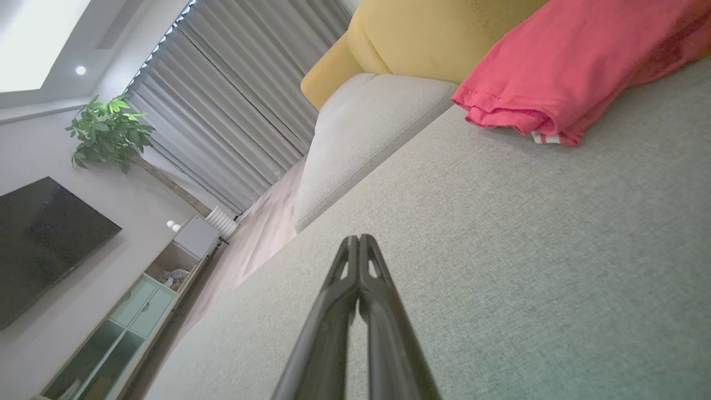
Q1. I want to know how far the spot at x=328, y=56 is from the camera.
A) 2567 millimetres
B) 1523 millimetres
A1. A

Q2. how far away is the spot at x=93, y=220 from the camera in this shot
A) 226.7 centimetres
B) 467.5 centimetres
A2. A

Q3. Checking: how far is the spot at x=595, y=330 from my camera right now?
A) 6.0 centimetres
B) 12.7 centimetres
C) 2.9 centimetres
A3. B

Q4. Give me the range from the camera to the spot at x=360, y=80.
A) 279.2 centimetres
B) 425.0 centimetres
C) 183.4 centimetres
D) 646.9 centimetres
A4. C

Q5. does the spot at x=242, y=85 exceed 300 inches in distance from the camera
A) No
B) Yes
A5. A

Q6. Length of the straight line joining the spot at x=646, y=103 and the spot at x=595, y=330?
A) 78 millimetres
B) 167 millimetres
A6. B

